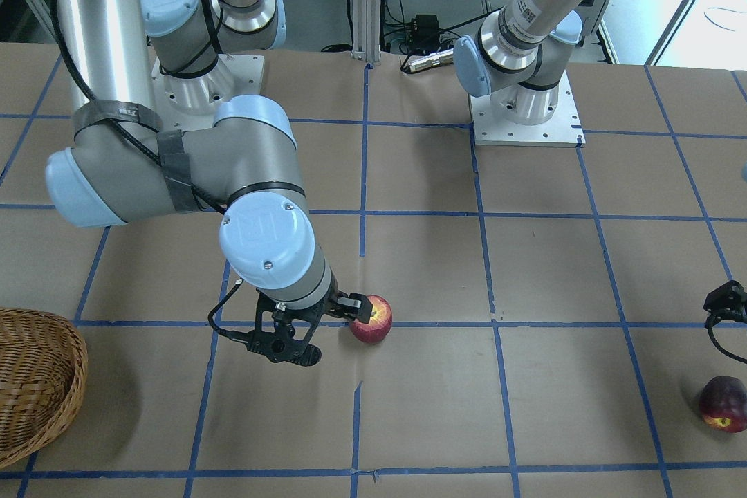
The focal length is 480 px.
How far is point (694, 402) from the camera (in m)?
0.809
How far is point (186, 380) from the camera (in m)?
0.795
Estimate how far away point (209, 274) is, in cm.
88.9
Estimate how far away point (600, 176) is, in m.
1.043
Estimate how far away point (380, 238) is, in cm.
94.3
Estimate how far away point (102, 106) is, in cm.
43.8
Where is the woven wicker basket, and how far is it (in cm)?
(21, 375), 76.6 cm
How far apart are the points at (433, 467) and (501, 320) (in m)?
0.278
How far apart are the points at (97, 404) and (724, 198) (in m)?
1.260
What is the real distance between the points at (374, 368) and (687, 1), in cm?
177.9
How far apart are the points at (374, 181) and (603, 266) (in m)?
0.487
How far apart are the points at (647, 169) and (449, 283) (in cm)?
53.7
